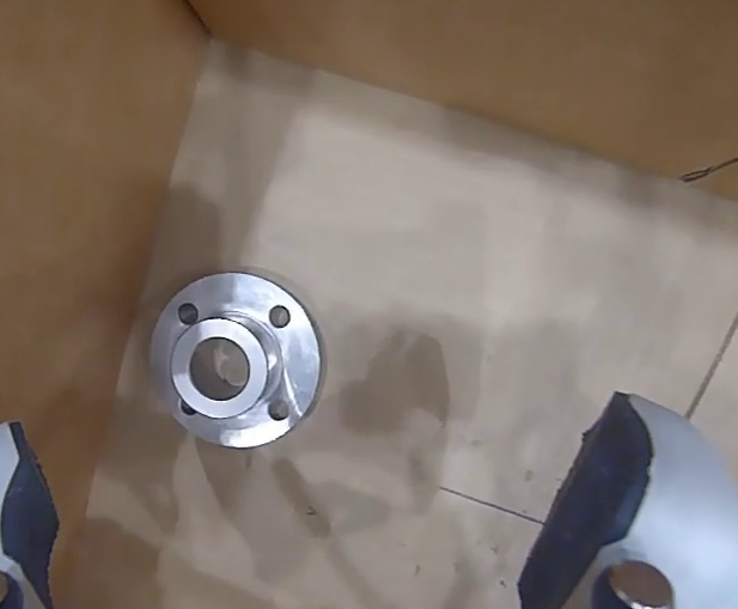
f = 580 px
How far is the point at [141, 172] from me, looking through this camera?
A. 341 millimeters
B. 164 millimeters
=> B
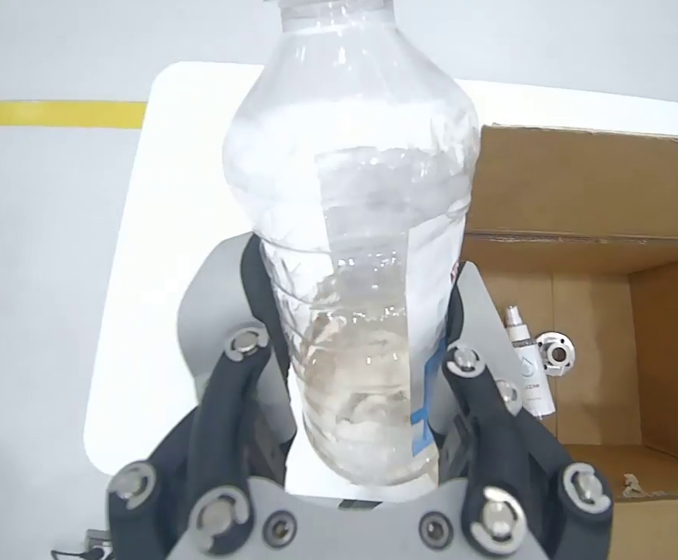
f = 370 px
How far is the point at [169, 61] from me, looking through this camera?
A. 1930 millimeters
B. 1263 millimeters
=> B
